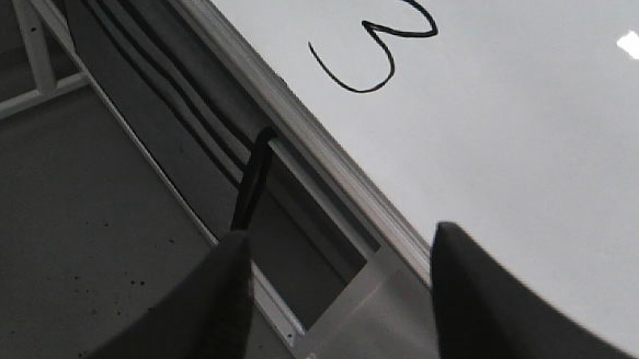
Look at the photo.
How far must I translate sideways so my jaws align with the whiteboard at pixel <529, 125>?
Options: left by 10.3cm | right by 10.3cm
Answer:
right by 10.3cm
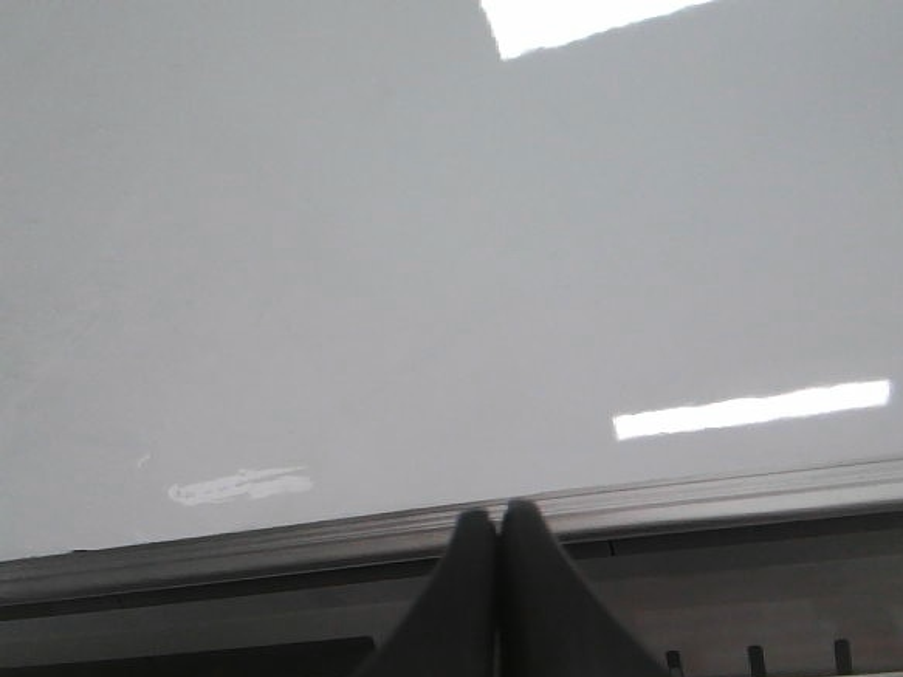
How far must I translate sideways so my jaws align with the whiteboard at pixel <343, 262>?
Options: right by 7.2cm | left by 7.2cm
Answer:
left by 7.2cm
